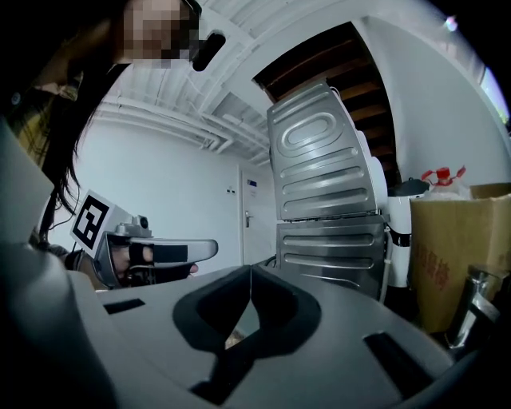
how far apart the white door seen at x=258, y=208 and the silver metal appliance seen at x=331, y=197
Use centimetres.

217.5 cm.

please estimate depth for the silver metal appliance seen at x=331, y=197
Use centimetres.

46.1 cm.

